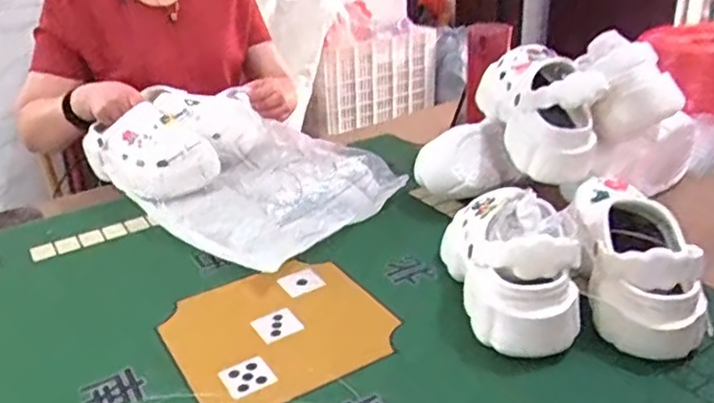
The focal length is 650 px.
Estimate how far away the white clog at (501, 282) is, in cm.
70.5
